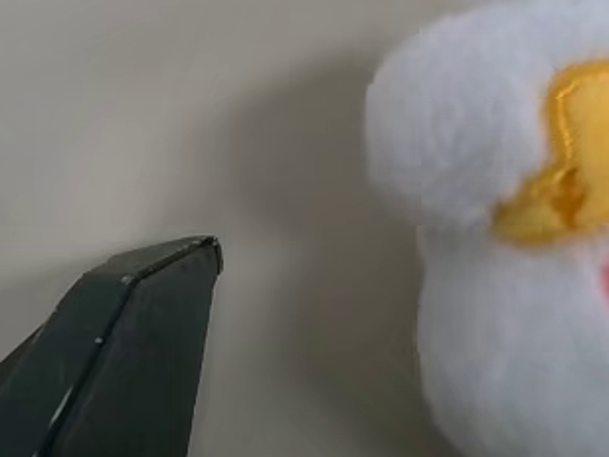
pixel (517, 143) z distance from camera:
3 inches.
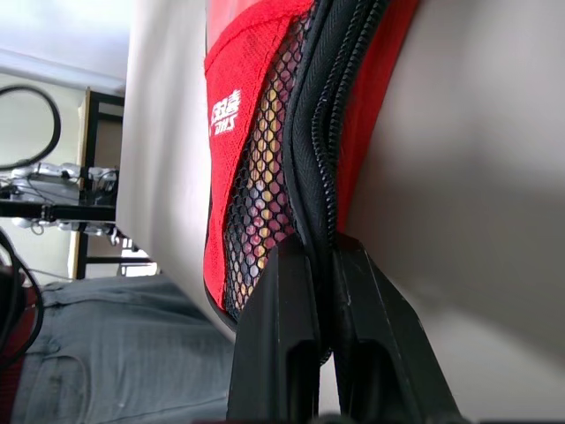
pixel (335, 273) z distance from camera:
3 inches.
